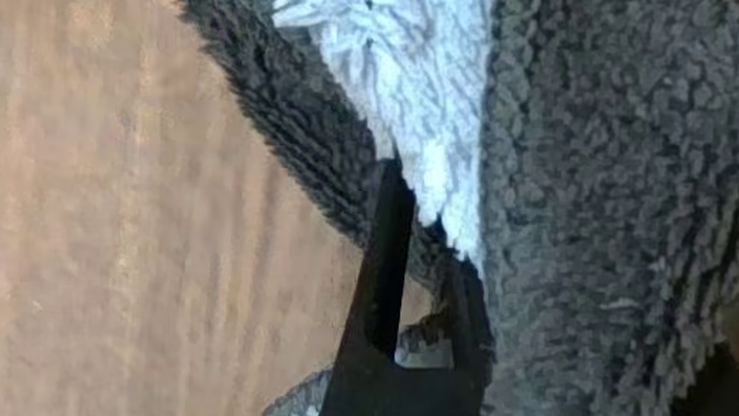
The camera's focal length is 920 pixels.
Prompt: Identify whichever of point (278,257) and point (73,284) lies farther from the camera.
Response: Point (73,284).

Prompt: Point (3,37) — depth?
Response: ~0.247 m.

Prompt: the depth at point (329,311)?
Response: ~0.212 m.

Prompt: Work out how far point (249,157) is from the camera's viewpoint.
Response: ~0.209 m.

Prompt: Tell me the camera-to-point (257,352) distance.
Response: ~0.230 m.

